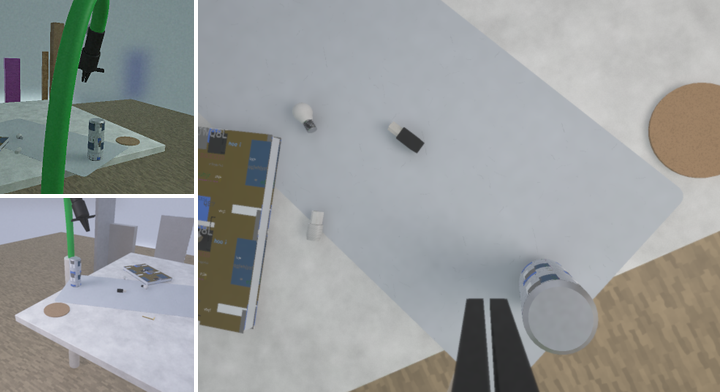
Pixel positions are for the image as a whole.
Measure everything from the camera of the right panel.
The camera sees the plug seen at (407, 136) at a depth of forty-one centimetres.
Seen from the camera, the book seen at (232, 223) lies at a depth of forty-three centimetres.
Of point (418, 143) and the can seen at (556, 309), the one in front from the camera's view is the can seen at (556, 309).
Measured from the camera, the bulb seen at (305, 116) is forty-two centimetres away.
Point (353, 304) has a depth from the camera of forty-two centimetres.
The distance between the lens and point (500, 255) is forty centimetres.
